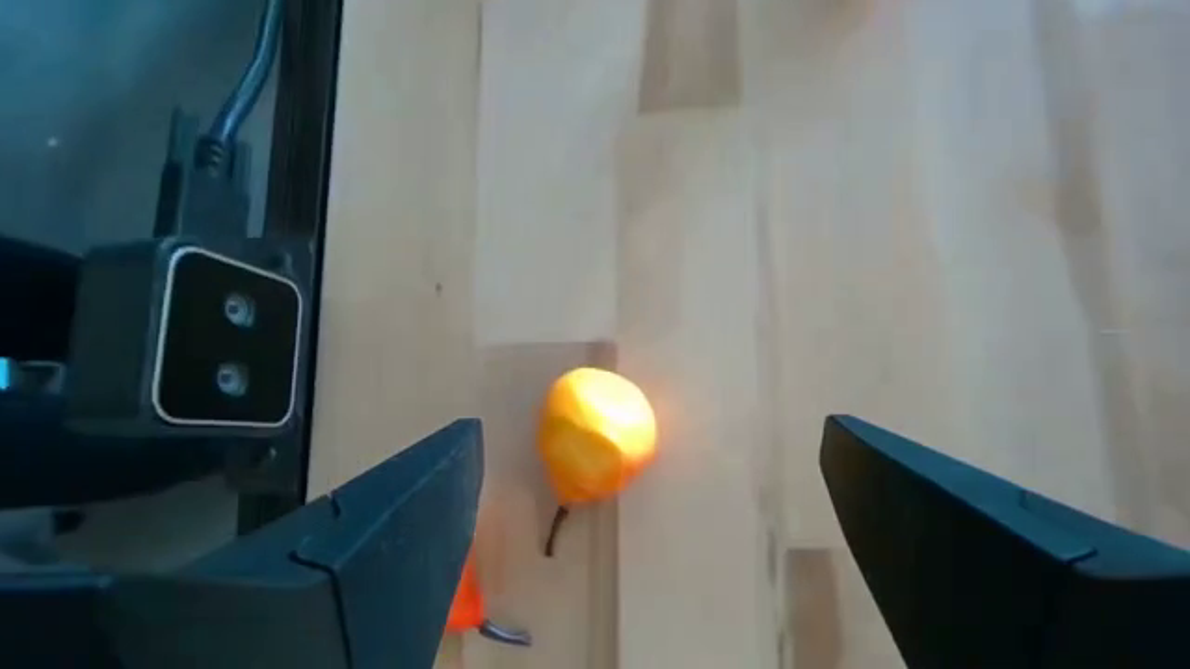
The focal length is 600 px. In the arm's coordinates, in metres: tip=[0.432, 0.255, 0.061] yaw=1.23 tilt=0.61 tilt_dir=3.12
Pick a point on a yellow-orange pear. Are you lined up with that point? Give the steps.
Yellow-orange pear: pixel (595, 433)
Where the gripper would land if it went straight down: (689, 446)
Error right in the image ≈ -0.020 m
Error up in the image ≈ 0.002 m
Image right, in the arm's axes = (cos(yaw), sin(yaw)) = (cos(1.23), sin(1.23)) = (0.334, 0.942)
Image up, in the arm's axes = (-sin(yaw), cos(yaw)) = (-0.942, 0.334)
Move = error right × image right + error up × image up = -0.020 × (0.334, 0.942) + 0.002 × (-0.942, 0.334) = (-0.009, -0.018) m
New position = tip + move = (0.432, 0.255) + (-0.009, -0.018) = (0.423, 0.237) m
Length of the move = √((-0.009)² + (-0.018)²) = 0.02012 m
Lined up (within 0.02 m)? 0.02012 ≥ 0.02, so no
